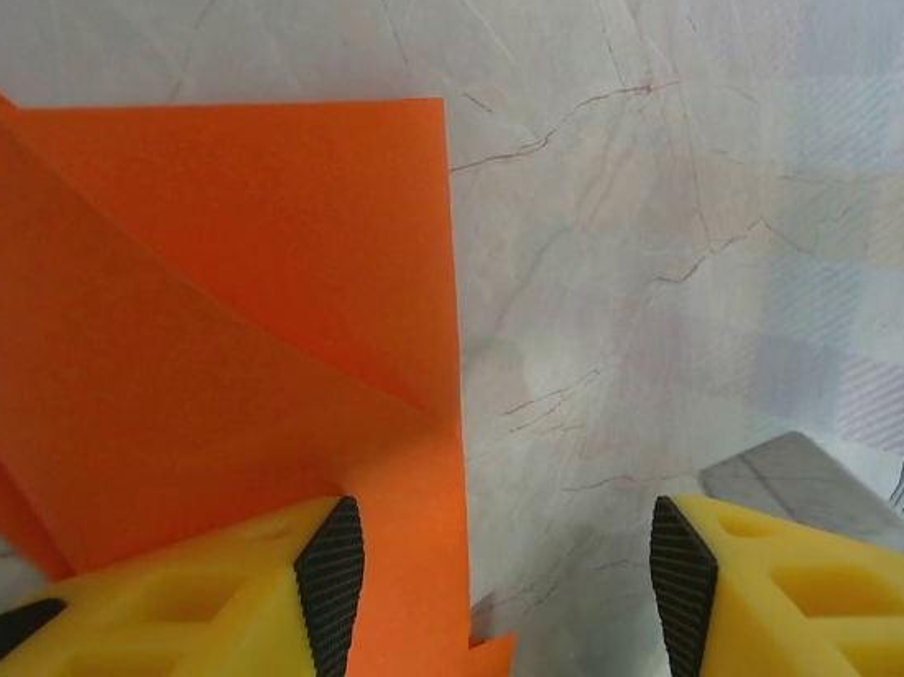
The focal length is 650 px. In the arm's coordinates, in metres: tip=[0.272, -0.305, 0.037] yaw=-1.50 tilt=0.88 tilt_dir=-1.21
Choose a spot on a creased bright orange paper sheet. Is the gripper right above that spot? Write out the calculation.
Creased bright orange paper sheet: at (229, 316)
Spot straight below the gripper: (411, 482)
Error right in the picture ≈ -0.028 m
Error up in the picture ≈ 0.034 m
Picture right, in the arm's axes = (cos(yaw), sin(yaw)) = (cos(-1.50), sin(-1.50)) = (0.071, -0.997)
Picture up, in the arm's axes = (-sin(yaw), cos(yaw)) = (0.997, 0.071)
Move = error right × picture right + error up × picture up = -0.028 × (0.071, -0.997) + 0.034 × (0.997, 0.071) = (0.032, 0.030) m
Target = tip + move = (0.272, -0.305) + (0.032, 0.030) = (0.304, -0.275) m
Distance to move = √(0.032² + 0.030²) = 0.044 m
Lined up (within 0.02 m)? 0.044 ≥ 0.02, so no
